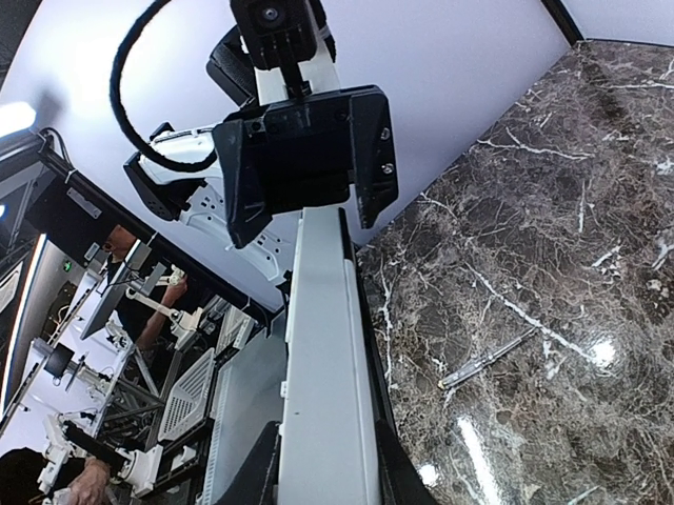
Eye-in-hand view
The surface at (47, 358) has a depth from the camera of 2485mm.
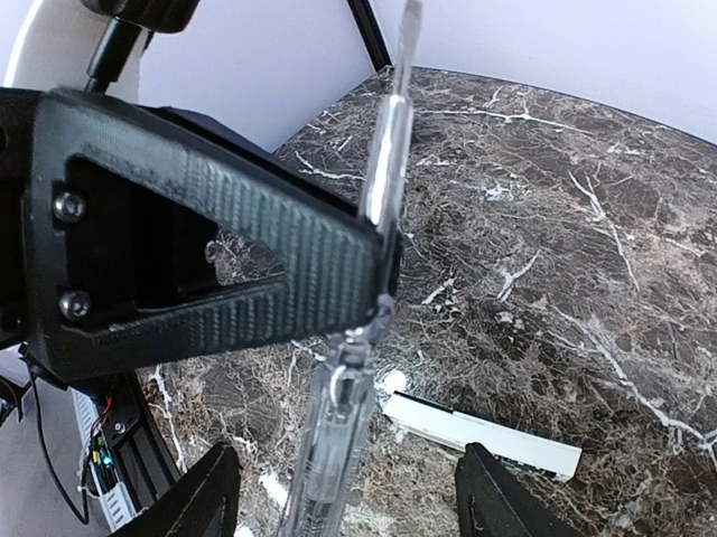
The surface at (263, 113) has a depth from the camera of 659mm.
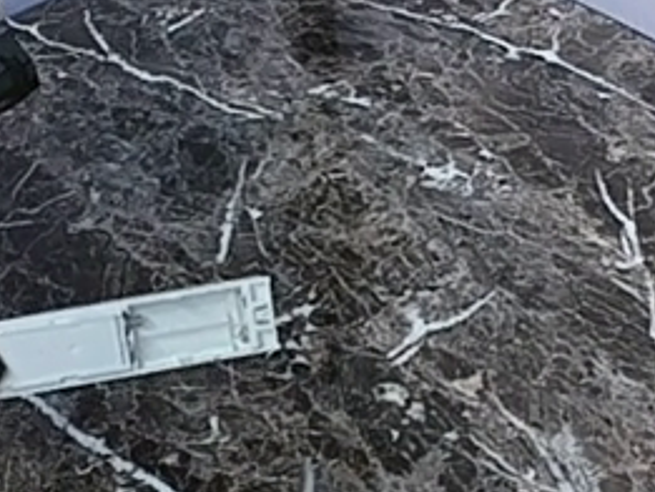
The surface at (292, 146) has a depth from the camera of 527mm.
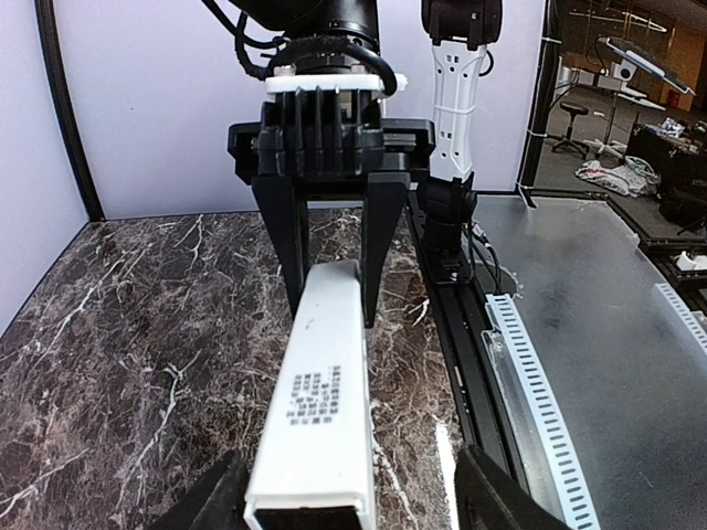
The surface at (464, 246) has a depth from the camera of 620mm.
